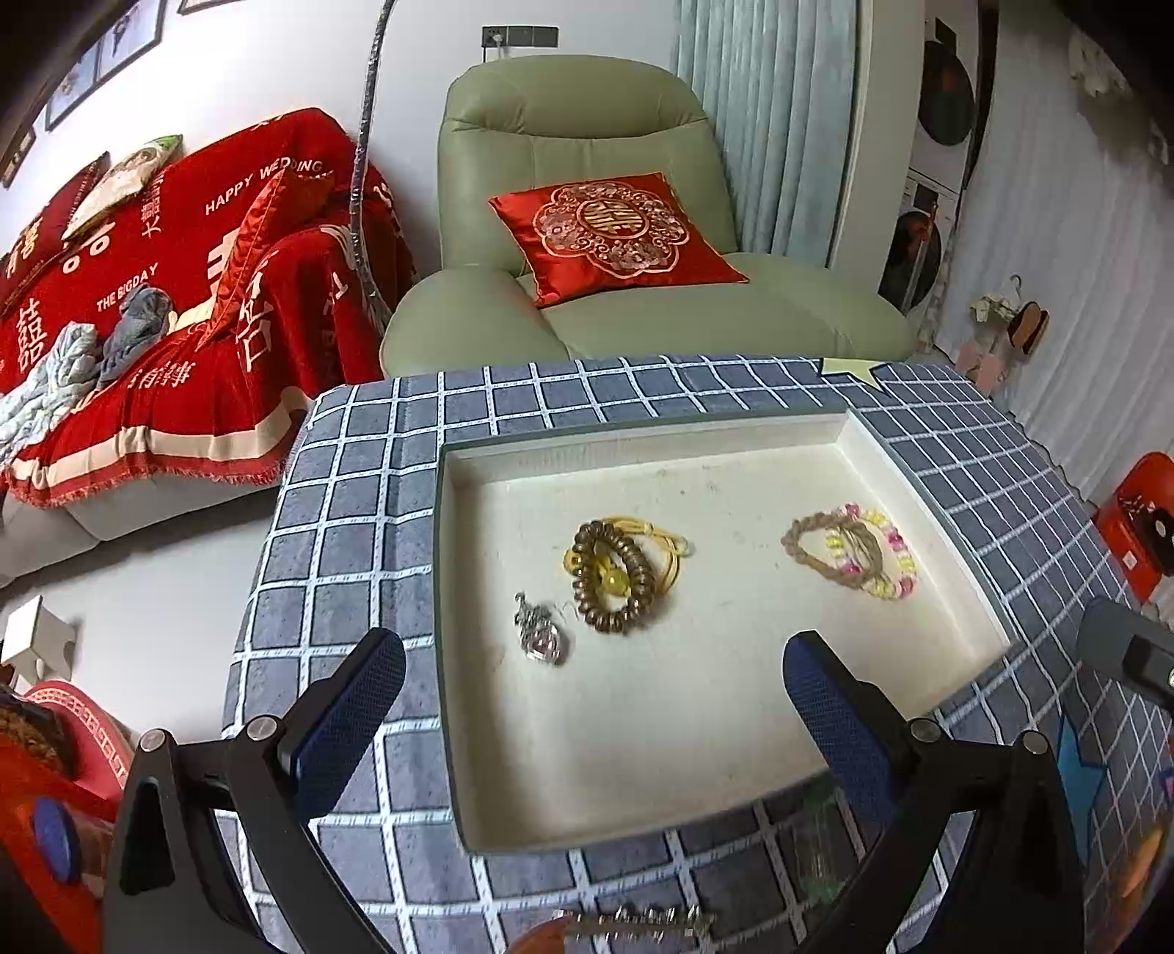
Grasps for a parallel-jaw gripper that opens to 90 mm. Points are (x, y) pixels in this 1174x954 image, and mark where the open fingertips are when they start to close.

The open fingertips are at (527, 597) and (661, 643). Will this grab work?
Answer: No

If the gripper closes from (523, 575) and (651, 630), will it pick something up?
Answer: No

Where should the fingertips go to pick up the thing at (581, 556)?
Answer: [[553, 541], [678, 596]]

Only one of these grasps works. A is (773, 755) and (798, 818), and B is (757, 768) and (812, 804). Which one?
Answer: A

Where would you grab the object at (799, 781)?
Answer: [[781, 761], [795, 812]]

